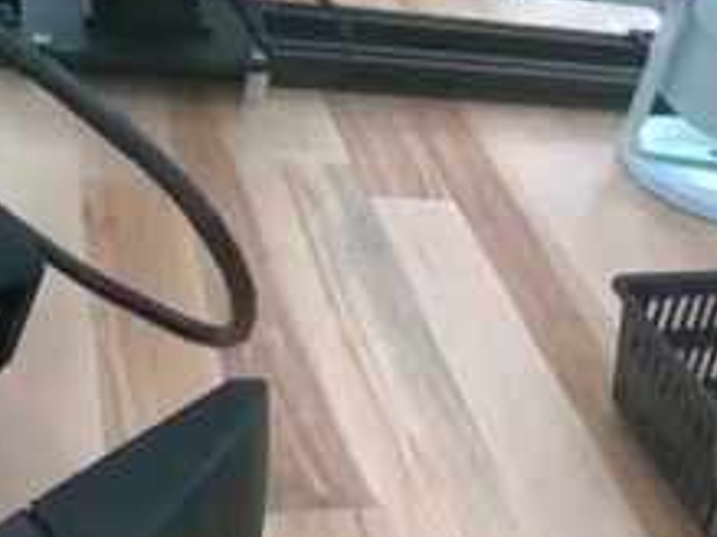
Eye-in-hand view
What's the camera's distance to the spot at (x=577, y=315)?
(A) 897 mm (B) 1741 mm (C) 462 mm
(C)
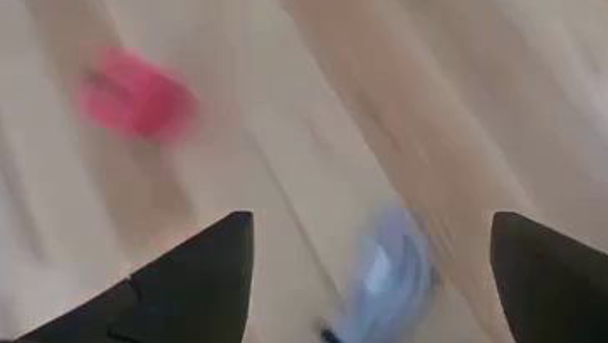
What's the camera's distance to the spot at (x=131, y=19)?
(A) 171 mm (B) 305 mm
(B)
